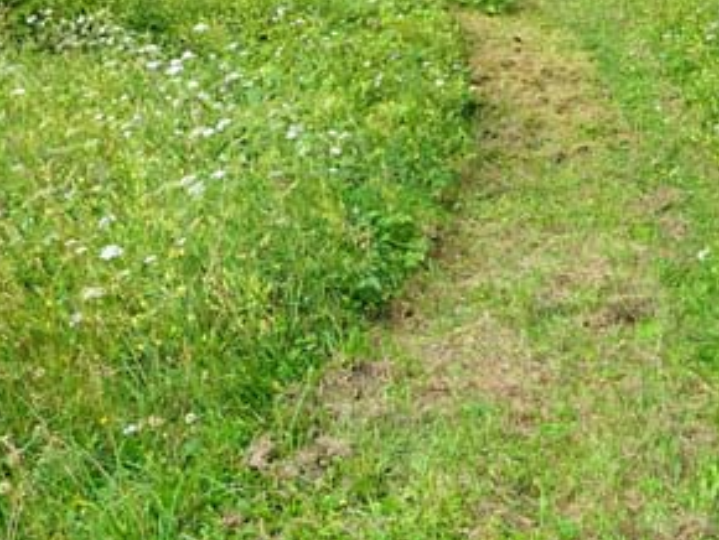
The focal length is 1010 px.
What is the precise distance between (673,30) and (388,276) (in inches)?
210

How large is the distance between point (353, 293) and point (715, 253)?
2.17 m

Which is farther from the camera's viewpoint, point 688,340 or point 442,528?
point 688,340

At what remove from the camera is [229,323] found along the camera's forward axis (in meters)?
5.10

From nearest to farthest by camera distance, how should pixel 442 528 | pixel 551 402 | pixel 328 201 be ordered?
1. pixel 442 528
2. pixel 551 402
3. pixel 328 201

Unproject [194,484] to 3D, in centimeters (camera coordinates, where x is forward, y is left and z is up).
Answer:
(430, 68, -90)

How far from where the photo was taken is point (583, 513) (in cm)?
403

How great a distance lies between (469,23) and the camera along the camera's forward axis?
1038cm

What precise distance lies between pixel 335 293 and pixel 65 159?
2.19 m

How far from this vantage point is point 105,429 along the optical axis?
14.8ft

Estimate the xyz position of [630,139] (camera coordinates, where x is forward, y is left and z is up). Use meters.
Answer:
(7.66, -2.09, 1.00)

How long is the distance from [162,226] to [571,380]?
7.80 feet

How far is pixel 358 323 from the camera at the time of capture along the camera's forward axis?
17.9ft

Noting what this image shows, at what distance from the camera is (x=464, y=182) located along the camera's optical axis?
23.3 feet

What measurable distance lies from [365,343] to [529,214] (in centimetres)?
191

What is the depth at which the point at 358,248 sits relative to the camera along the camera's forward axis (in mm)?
5878

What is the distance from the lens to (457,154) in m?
7.36

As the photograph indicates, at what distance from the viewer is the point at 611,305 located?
549 centimetres

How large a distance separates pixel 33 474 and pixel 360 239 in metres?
2.39

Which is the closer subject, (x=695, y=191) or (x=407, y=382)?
(x=407, y=382)

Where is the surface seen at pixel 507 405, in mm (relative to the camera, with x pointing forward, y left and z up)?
(4774, -711, -648)

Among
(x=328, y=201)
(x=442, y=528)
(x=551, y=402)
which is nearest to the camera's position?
(x=442, y=528)

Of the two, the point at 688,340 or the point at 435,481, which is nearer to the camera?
the point at 435,481
